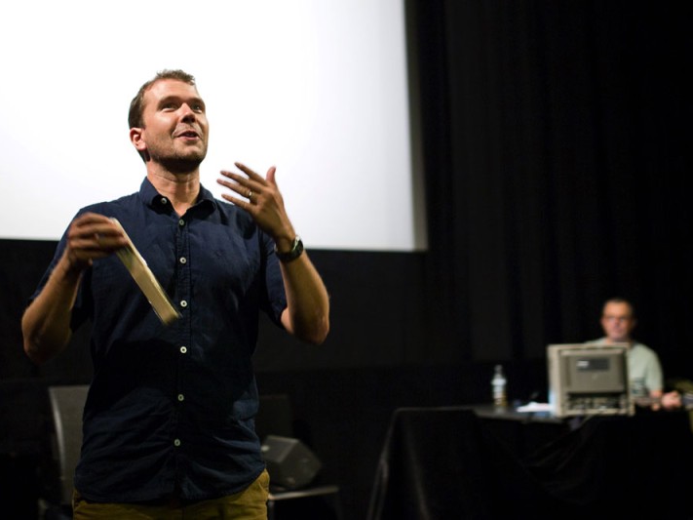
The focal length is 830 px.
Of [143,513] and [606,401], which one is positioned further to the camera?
[606,401]

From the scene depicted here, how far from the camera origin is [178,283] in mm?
1527

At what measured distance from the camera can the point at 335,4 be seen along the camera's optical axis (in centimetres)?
466

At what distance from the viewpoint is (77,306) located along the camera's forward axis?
60.4 inches

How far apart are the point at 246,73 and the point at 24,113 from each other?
3.67 ft

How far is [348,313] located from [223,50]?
1.57 metres

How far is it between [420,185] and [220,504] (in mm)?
3716

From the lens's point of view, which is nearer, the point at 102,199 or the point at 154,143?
the point at 154,143

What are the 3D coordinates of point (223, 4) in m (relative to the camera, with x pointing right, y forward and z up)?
(-0.62, 4.16, 1.28)

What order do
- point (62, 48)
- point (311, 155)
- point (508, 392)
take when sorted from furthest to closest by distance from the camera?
point (508, 392)
point (311, 155)
point (62, 48)

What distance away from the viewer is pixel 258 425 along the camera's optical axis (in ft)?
13.3

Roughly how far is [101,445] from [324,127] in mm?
3224

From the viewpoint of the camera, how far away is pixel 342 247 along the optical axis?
4543 mm

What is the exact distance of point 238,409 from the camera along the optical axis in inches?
59.8

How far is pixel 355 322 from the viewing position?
15.3 feet

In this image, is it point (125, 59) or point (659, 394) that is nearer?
point (125, 59)

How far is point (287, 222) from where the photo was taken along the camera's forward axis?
146 centimetres

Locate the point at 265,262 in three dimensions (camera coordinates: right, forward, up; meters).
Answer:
(-0.16, 1.67, -0.01)

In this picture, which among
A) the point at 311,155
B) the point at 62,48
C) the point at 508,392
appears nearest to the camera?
the point at 62,48

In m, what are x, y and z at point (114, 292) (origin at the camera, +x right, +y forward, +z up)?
(-0.42, 1.50, -0.06)

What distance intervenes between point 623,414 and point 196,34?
2.76m

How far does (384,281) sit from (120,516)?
11.3ft

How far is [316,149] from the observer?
14.6 ft
